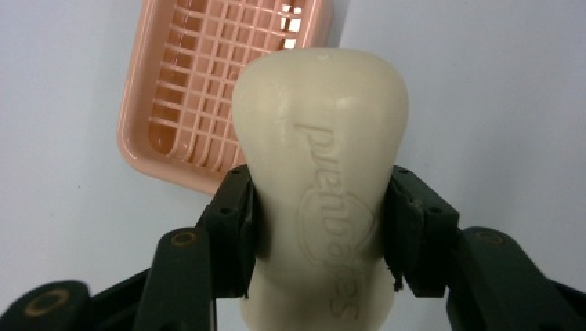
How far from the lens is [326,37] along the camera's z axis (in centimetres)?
16.0

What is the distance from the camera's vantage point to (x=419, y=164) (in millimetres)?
162

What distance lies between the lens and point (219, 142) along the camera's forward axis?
16.1 centimetres

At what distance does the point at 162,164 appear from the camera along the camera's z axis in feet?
0.489

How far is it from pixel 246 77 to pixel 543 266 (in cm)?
18.0

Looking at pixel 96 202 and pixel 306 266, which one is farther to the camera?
pixel 96 202

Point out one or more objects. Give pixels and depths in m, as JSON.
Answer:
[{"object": "pink soap dish", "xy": [208, 83], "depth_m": 0.159}, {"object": "soap bar", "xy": [321, 171], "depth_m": 0.075}]

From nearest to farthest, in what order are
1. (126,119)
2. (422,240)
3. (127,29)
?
(422,240) < (126,119) < (127,29)

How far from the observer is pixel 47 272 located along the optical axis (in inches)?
7.95

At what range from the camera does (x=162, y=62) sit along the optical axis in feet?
0.511

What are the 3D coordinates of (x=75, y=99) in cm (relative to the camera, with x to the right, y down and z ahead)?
(-13.9, -4.2, 19.0)

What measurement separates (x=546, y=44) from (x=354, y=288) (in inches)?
6.26

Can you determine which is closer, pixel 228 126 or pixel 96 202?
pixel 228 126

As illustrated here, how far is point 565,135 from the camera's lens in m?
0.150

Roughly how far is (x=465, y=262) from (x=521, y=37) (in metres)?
0.144

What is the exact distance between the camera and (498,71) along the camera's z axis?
15.3cm

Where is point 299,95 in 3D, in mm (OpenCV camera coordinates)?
(1, -17, 72)

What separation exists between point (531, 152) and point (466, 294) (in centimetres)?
12.9
